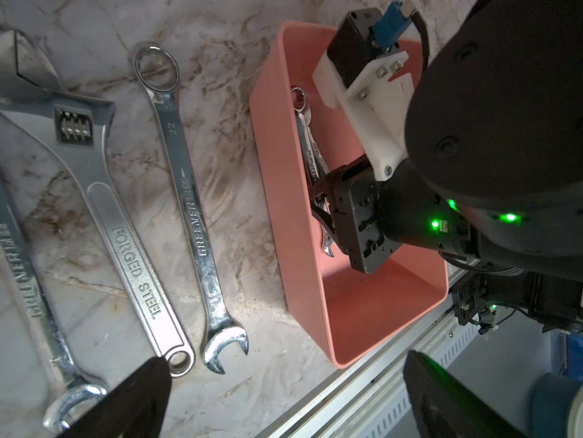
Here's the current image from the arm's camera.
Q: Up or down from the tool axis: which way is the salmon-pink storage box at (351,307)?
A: down
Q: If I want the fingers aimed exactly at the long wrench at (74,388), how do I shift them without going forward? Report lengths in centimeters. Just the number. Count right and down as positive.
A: [-15.5, +9.0]
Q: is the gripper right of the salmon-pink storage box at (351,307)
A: no
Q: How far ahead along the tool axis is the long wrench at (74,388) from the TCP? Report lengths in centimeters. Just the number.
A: 4.7
